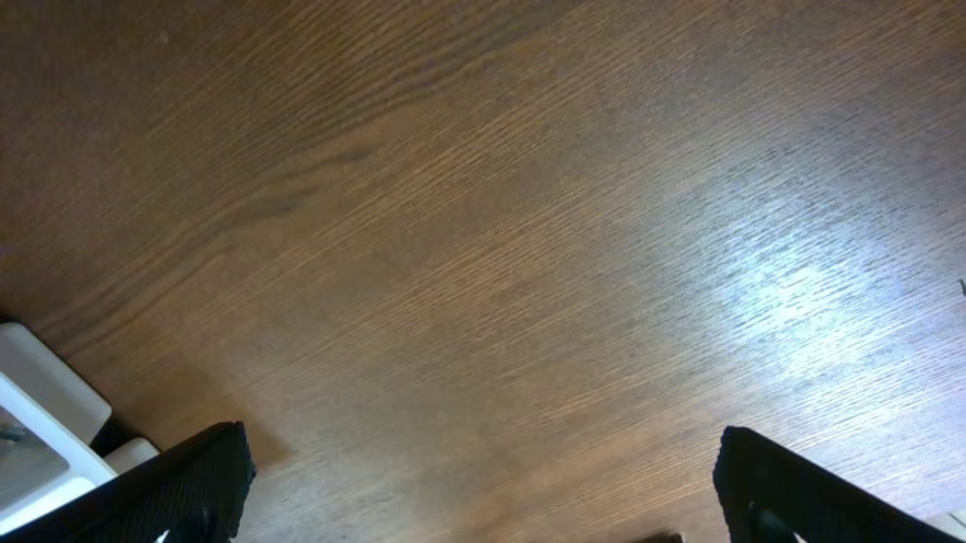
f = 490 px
To grasp the white block located at (x=47, y=403), the jaws have to slide left.
The distance between the camera and the white block located at (x=47, y=403) comes out to 283 mm.
